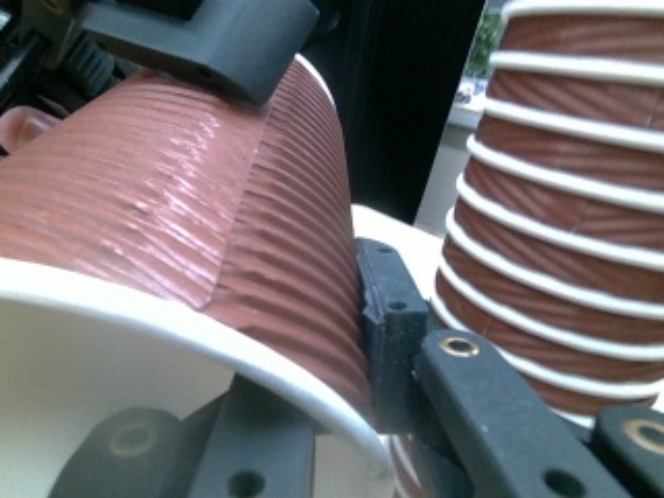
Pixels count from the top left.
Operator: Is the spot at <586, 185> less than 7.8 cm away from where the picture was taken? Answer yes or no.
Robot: no
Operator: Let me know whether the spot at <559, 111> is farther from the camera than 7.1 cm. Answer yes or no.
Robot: yes
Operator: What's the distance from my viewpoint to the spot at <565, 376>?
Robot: Somewhere near 12.6 cm.
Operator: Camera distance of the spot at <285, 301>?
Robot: Looks like 6.7 cm.
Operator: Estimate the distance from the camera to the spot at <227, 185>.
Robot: Somewhere near 7.6 cm.
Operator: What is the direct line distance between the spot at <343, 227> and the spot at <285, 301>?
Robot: approx 3.4 cm
